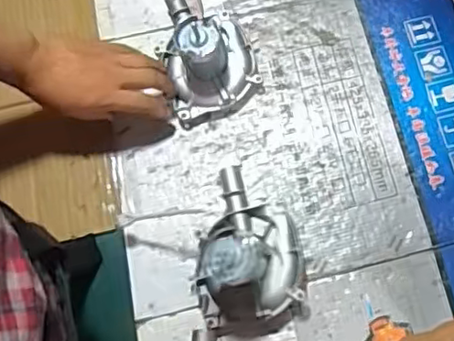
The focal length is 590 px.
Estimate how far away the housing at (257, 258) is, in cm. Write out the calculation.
Edge pixels: (238, 166), (238, 329)
Actual span ≈ 15.6 cm
Span in pixels = 329 - 166 = 163 px
Depth = focal length * actual span / span in pixels = 590 * 15.6 / 163 = 56.5 cm
